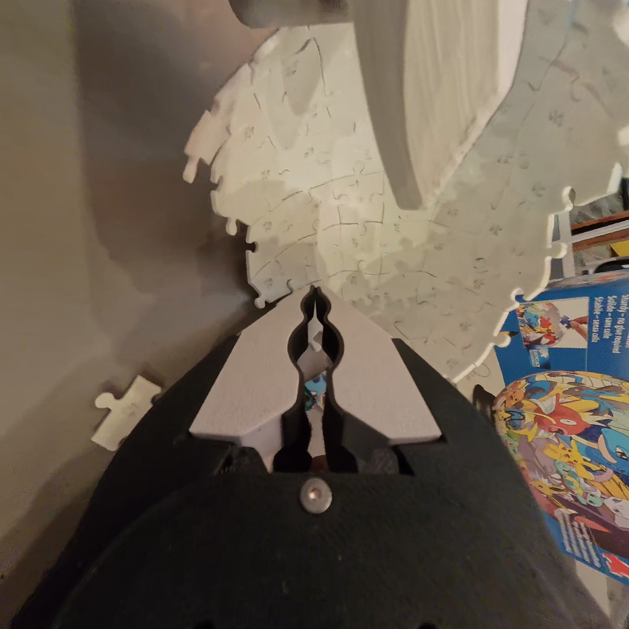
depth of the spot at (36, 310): 9.3 cm.
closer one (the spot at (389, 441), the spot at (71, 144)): The spot at (389, 441).
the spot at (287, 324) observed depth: 10.1 cm.
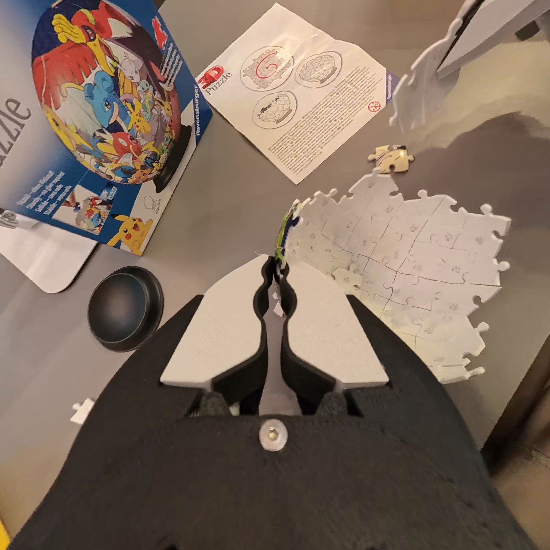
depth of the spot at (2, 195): 14.4 cm.
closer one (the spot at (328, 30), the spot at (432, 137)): The spot at (432, 137).
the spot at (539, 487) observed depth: 16.4 cm.
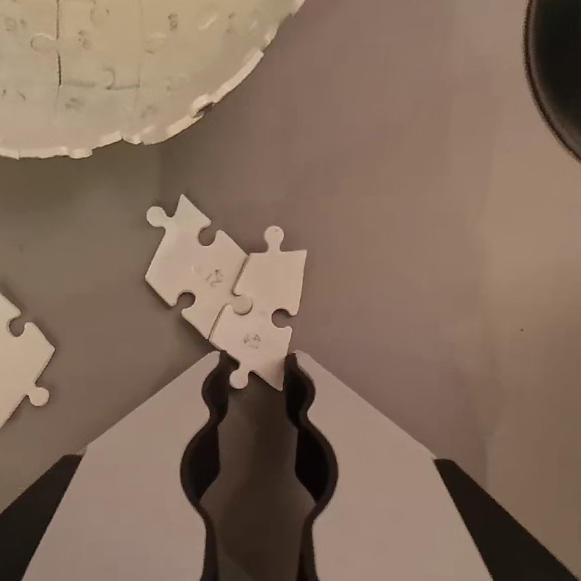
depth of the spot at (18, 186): 16.2 cm.
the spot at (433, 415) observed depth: 15.2 cm.
